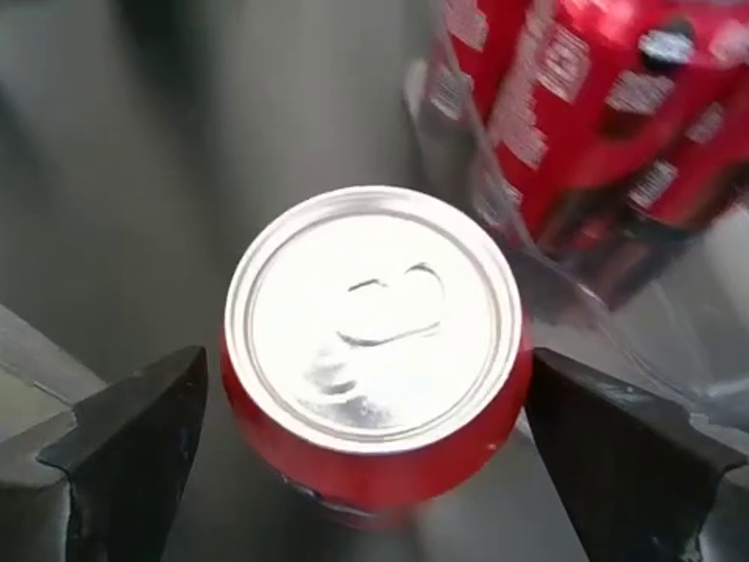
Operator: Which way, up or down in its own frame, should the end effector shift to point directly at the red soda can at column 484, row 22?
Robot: Up
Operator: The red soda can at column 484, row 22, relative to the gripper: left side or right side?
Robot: Right
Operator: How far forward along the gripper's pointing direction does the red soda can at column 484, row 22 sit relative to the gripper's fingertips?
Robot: 0.143 m
